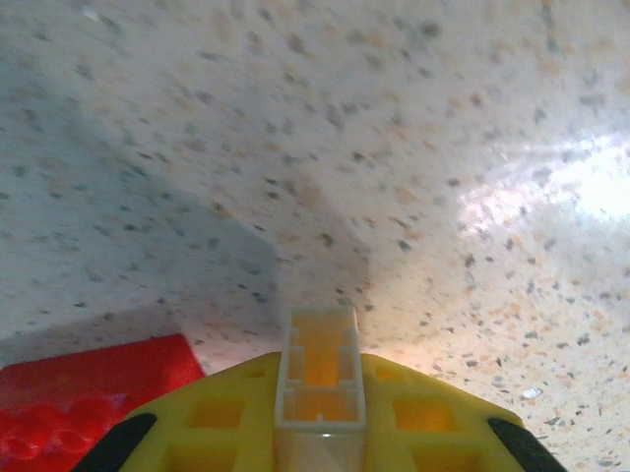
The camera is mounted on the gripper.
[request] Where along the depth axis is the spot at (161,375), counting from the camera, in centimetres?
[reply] 9.6
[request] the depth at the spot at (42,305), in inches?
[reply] 4.1
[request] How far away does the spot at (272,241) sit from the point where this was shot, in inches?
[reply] 3.5
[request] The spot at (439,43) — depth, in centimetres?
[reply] 6.8
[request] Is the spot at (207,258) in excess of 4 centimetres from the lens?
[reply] yes
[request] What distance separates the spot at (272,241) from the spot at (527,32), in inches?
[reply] 2.5
